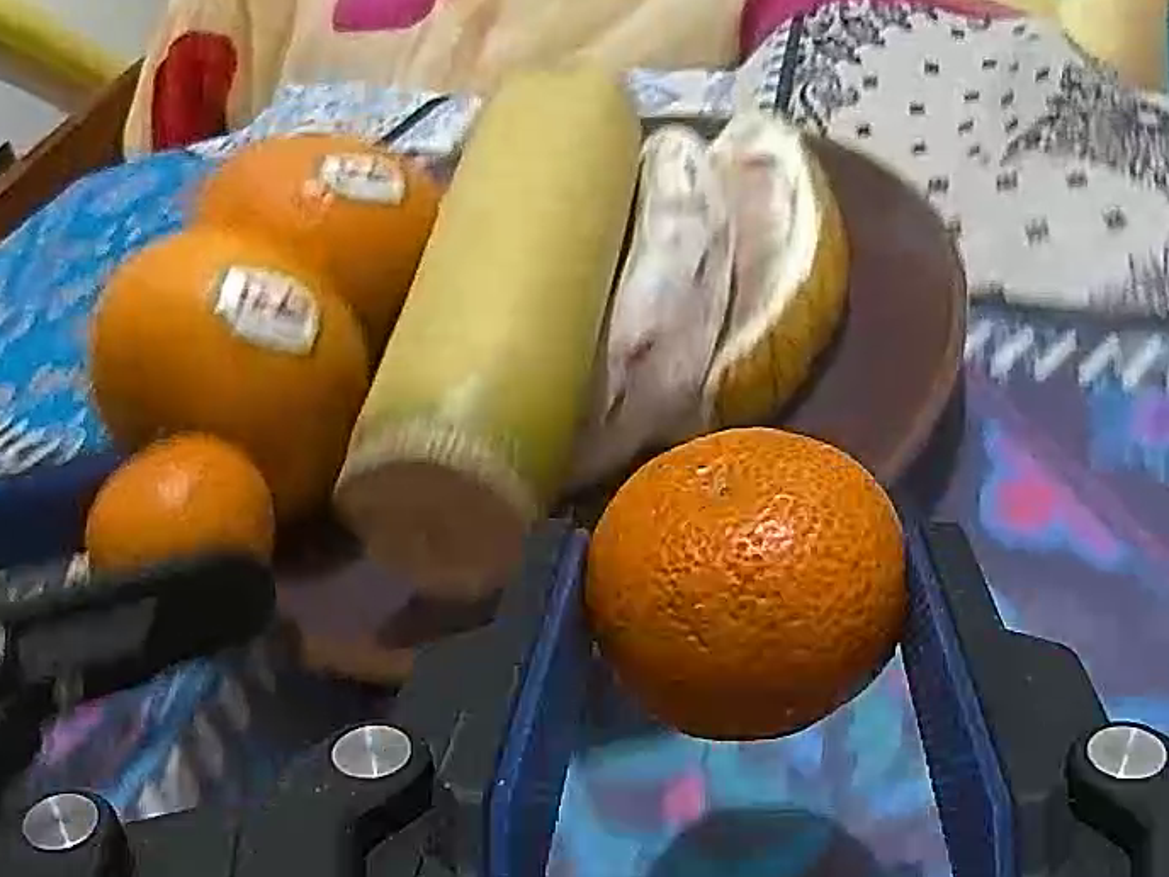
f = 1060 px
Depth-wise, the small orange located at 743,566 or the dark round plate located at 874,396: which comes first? The small orange
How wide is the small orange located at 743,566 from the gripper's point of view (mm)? Roughly 34 mm
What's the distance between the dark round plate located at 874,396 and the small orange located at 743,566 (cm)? Roughly 10.6 cm
